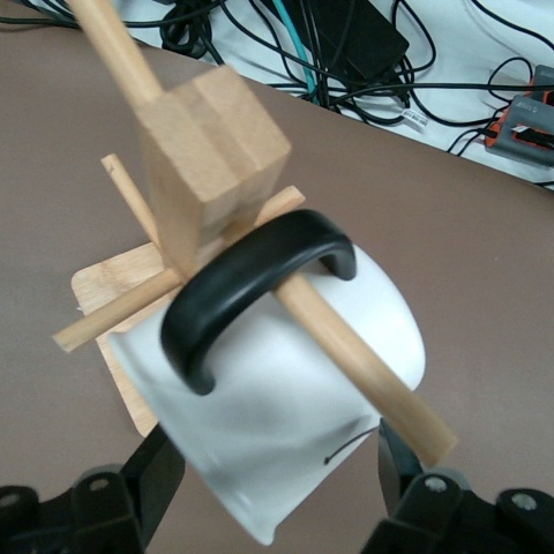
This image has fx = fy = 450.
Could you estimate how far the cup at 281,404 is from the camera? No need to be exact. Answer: ~0.14 m
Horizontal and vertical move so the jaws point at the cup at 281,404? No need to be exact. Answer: Right: 0.00 m and up: 0.03 m
